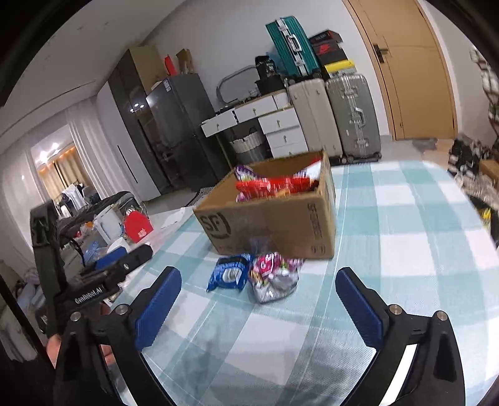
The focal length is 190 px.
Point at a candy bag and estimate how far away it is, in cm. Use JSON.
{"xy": [229, 274], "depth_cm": 26.8}
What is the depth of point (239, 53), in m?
1.679
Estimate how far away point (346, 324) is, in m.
0.171
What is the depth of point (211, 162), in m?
2.244
